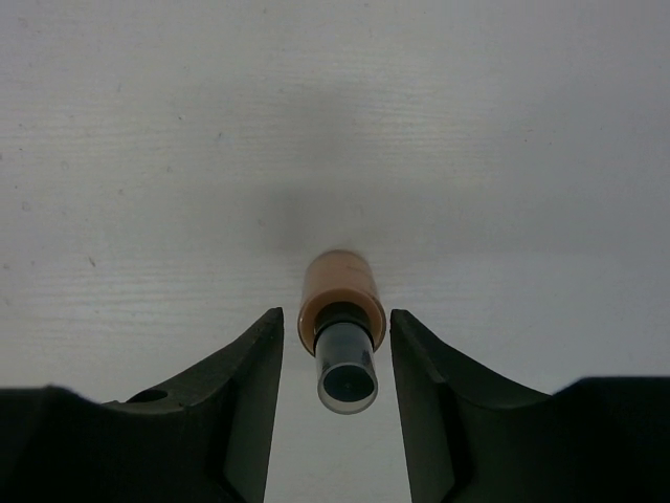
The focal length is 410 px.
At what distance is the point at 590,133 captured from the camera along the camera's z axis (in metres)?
0.199

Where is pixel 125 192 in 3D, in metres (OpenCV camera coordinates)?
(-0.104, -0.030, 0.198)

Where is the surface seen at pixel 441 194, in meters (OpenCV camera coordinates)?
(0.050, -0.030, 0.205)

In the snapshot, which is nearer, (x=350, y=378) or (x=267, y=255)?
(x=350, y=378)

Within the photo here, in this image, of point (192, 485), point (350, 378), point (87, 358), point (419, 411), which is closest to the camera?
point (192, 485)

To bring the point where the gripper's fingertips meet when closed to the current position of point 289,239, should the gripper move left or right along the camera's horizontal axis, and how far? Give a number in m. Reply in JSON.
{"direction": "left", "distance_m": 0.023}

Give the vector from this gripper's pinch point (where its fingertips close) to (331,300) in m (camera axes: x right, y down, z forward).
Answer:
(-0.001, -0.006, 0.008)

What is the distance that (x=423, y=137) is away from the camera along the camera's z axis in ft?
0.645

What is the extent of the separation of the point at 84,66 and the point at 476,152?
18.5 centimetres

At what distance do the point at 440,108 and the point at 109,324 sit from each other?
201 millimetres

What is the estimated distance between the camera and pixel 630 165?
0.204 metres

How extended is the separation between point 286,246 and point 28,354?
0.502 ft

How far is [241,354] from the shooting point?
0.326 ft

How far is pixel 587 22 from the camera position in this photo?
0.608 feet

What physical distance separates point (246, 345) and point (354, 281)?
71 millimetres

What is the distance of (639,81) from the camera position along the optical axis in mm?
193

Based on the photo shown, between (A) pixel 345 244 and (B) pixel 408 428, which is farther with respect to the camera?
(A) pixel 345 244

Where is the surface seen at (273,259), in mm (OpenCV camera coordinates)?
(-34, 3, 211)

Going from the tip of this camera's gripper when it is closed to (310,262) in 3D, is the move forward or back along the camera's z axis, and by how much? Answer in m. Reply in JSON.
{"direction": "forward", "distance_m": 0.063}

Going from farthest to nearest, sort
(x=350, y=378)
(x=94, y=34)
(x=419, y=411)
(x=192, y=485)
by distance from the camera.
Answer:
(x=94, y=34)
(x=350, y=378)
(x=419, y=411)
(x=192, y=485)

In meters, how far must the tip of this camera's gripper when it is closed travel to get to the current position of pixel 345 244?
0.068

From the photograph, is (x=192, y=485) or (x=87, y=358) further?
(x=87, y=358)

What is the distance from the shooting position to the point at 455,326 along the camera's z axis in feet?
0.738

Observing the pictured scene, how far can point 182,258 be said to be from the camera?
0.684 feet

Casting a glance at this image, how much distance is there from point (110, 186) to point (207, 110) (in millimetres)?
60

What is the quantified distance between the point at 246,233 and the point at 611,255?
0.630 ft

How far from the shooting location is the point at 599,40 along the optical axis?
0.615ft
